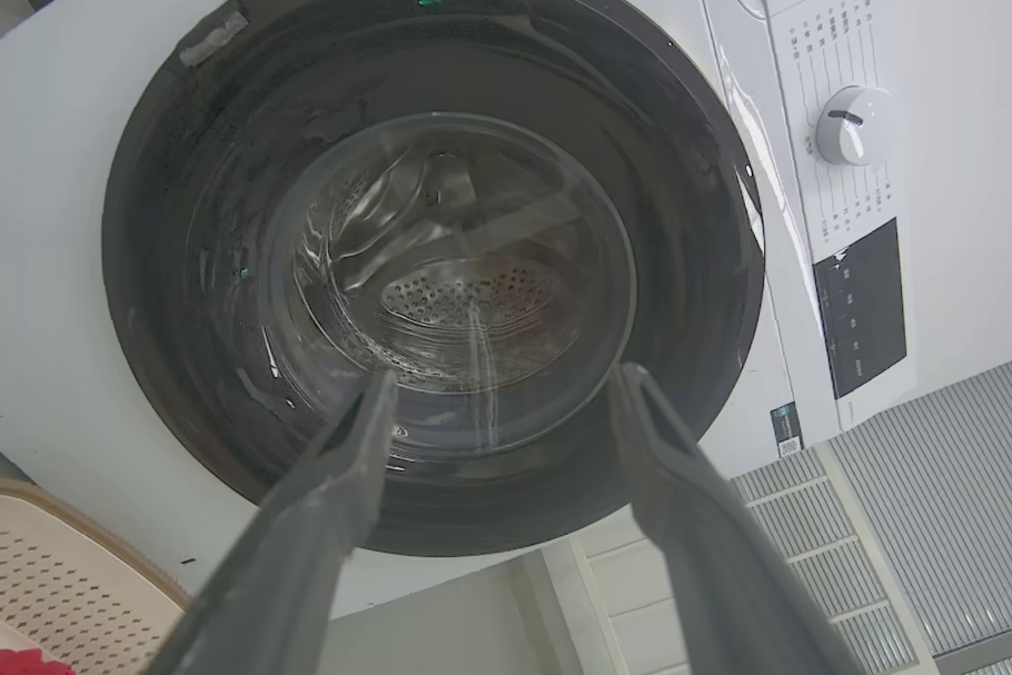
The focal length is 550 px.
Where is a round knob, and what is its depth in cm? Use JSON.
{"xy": [859, 112], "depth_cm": 39.4}
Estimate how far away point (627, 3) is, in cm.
33.3
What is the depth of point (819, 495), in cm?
208.6
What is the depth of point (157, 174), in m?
0.357
